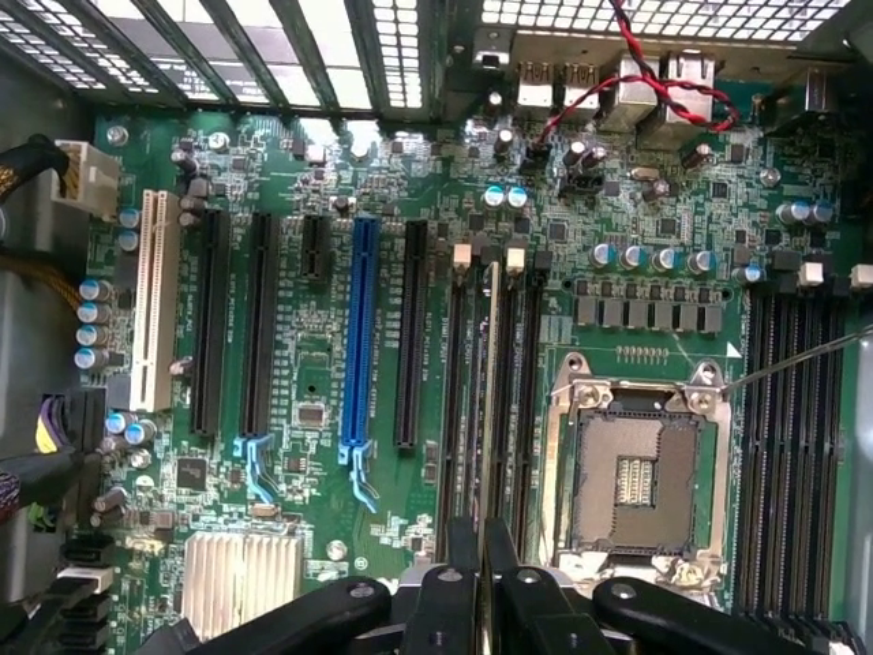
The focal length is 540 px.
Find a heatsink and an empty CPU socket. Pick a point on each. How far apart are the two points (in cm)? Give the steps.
Heatsink: at (240, 580), depth ≈ 21.4 cm
Empty CPU socket: at (634, 471), depth ≈ 22.0 cm
Offset across the image ≈ 16.6 cm
Depth offset = 22.0 - 21.4 = 0.6 cm
Total distance = √(offset across the image² + depth offset²) = √(16.6² + 0.6²) = 16.6 cm
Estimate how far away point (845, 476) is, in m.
0.221
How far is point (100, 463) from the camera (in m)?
0.216
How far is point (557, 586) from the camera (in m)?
0.100
